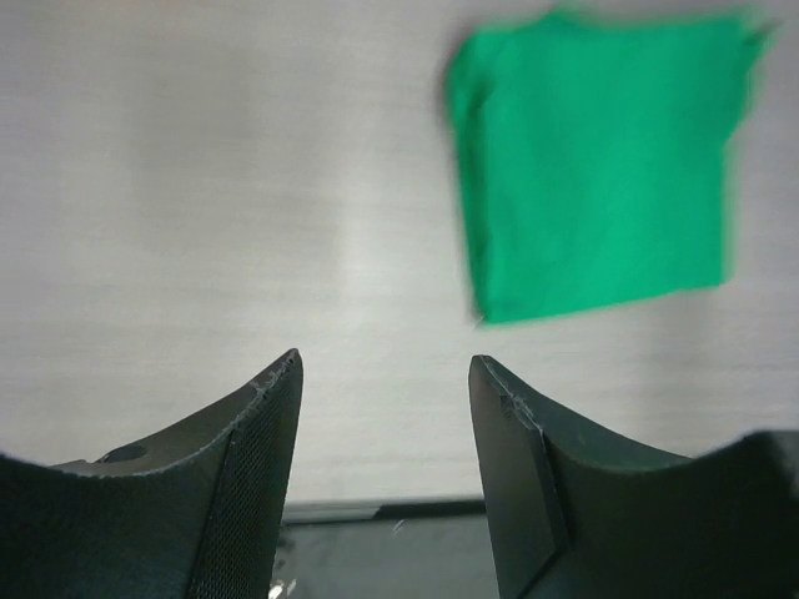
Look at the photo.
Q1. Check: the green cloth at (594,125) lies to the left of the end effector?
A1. Nope

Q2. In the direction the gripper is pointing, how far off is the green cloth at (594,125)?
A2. Around 24.4 centimetres

